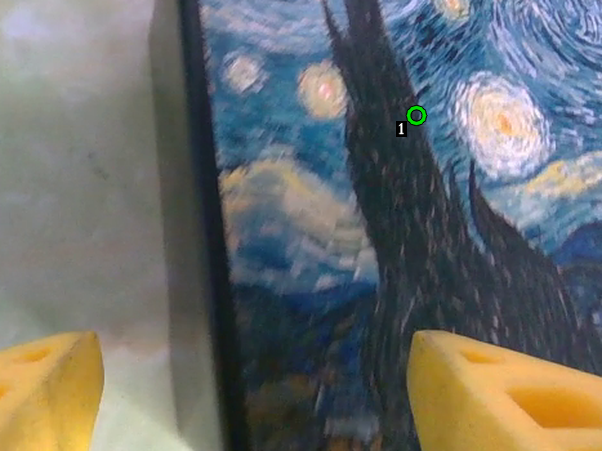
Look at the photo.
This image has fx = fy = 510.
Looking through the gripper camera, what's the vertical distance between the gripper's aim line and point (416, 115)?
up by 1.9 centimetres
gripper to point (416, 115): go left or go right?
right
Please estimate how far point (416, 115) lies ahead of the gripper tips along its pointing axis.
approx. 5.5 centimetres
